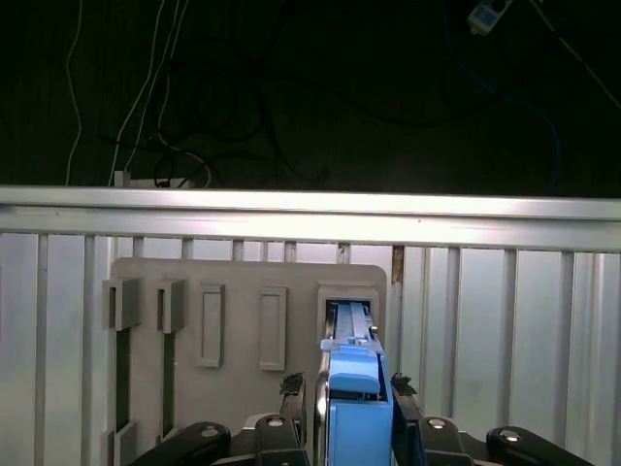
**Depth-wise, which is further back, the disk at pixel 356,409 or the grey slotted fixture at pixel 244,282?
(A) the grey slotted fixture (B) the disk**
(A) the grey slotted fixture

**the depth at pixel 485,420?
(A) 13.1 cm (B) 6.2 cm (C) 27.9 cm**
(C) 27.9 cm

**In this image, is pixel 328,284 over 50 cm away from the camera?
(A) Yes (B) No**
(B) No

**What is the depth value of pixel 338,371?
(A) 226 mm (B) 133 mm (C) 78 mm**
(B) 133 mm

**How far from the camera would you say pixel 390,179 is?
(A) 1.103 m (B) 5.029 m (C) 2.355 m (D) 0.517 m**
(A) 1.103 m

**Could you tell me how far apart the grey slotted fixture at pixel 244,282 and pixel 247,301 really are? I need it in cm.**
1.4 cm

